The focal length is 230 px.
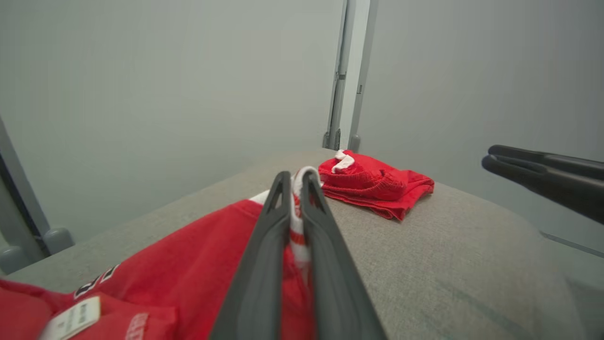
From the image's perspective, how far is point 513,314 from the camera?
8.57 inches

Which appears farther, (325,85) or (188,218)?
(325,85)

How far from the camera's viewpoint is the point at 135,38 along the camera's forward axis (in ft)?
1.444

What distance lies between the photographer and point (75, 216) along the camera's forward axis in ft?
1.486

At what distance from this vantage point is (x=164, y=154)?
1.831 ft

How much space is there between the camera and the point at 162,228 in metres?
0.288

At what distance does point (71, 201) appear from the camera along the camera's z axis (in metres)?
0.442

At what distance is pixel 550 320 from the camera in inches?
8.37

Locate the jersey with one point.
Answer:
(189, 264)

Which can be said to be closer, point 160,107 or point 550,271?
point 550,271

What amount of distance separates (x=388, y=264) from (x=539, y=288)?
177 mm

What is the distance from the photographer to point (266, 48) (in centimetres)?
69.7

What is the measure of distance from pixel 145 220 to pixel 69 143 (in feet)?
0.881

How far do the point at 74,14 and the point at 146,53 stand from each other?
12.0 centimetres

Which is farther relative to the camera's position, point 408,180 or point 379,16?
point 379,16

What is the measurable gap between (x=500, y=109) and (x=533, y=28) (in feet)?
0.680

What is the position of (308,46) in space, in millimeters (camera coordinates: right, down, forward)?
(28, -427, 834)

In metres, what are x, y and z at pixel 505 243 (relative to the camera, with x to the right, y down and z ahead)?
(0.279, 0.108, 0.307)
